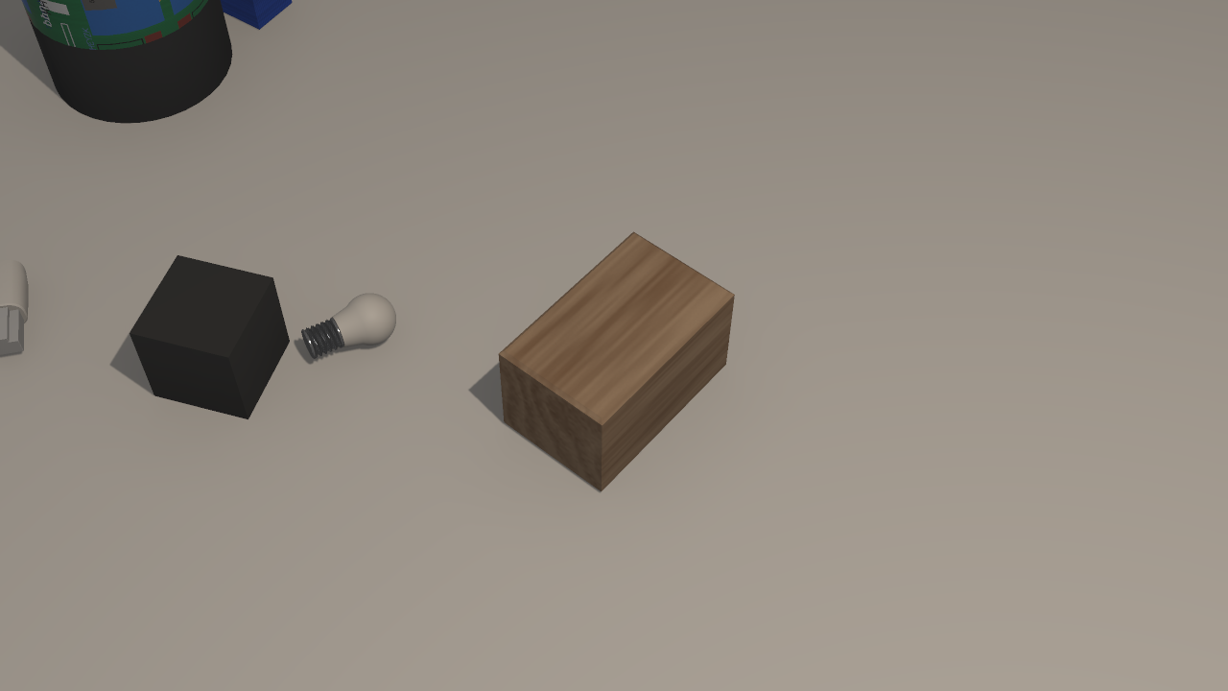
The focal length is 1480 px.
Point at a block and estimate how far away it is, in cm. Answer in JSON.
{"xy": [615, 359], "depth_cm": 49.1}
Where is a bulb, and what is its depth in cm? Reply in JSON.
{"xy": [353, 325], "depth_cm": 53.4}
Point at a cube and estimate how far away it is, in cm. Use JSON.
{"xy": [211, 336], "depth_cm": 50.3}
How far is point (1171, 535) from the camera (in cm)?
50.3
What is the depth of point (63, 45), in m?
0.588
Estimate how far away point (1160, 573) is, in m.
0.494
